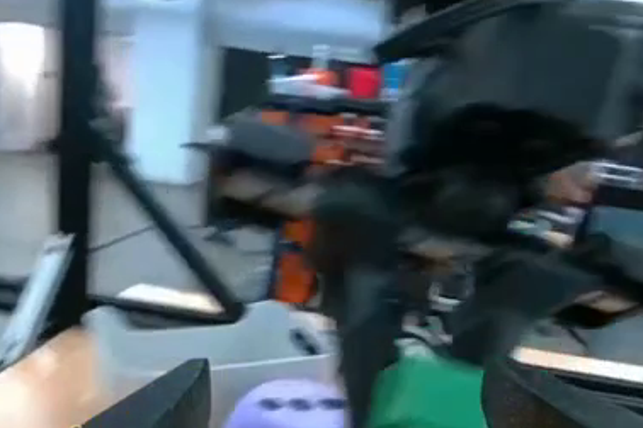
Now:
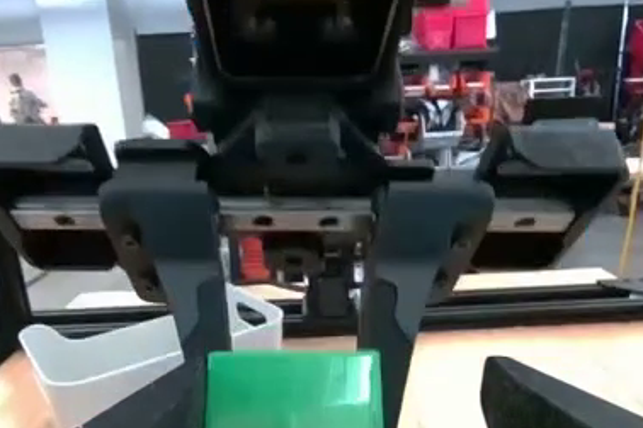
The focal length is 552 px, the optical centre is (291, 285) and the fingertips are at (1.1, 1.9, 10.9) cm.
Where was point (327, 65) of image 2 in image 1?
[514, 156]
